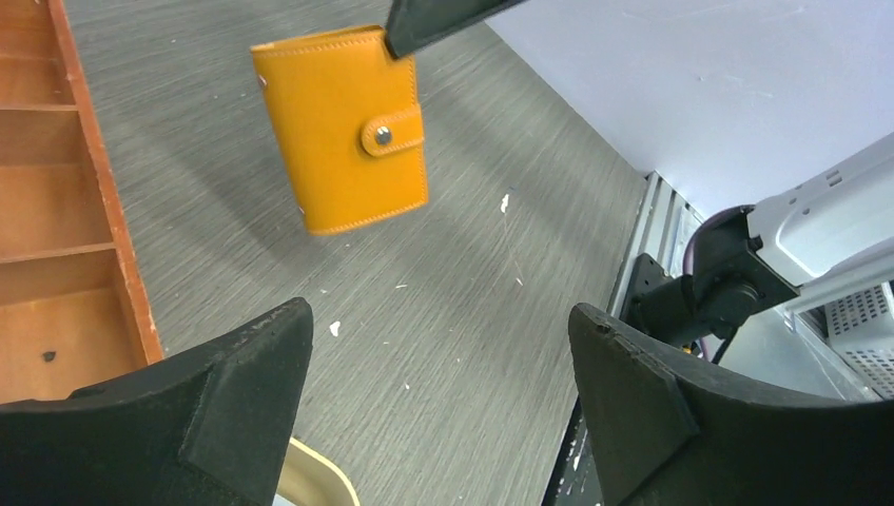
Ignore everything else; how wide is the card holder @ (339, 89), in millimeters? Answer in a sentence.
For the card holder @ (339, 89), the width is 77 mm.

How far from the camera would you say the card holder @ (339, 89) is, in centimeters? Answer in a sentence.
The card holder @ (339, 89) sits 22.7 cm from the camera.

